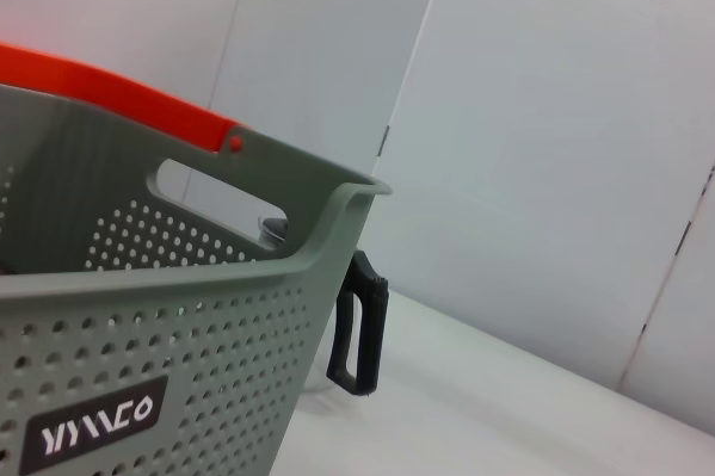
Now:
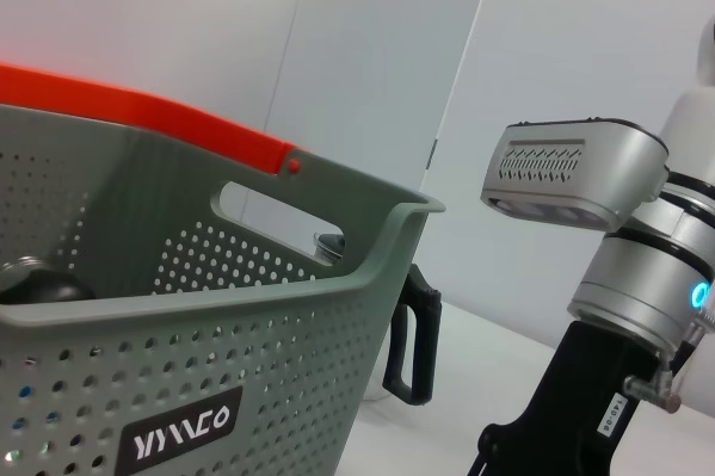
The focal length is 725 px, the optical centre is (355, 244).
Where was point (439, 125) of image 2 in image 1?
[391, 112]
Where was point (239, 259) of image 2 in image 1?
[176, 241]
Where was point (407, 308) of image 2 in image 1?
[353, 296]
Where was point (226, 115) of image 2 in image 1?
[167, 90]
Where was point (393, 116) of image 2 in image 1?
[344, 100]
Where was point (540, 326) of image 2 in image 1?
[486, 316]
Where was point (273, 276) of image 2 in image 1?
[213, 259]
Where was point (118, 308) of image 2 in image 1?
[20, 286]
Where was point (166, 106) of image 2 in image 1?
[100, 77]
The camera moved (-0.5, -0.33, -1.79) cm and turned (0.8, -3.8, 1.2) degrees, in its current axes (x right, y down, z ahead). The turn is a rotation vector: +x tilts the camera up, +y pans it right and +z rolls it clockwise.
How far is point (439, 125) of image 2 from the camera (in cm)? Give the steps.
In image 1: (391, 112)
Lens distortion: small
With the camera's turn undone = (391, 112) rotated by (-0.8, 3.8, -1.2) degrees = (437, 121)
Disparity in y = 121 - 125 = -4 px, too small to triangulate
Depth by eye ≈ 98.4 cm
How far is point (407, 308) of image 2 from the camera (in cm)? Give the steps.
In image 1: (353, 296)
Lens distortion: small
With the camera's turn undone = (353, 296) rotated by (-0.8, 3.8, -1.2) degrees = (402, 306)
Disparity in x = 402 - 407 = -5 px, too small to triangulate
Depth by eye ≈ 57.5 cm
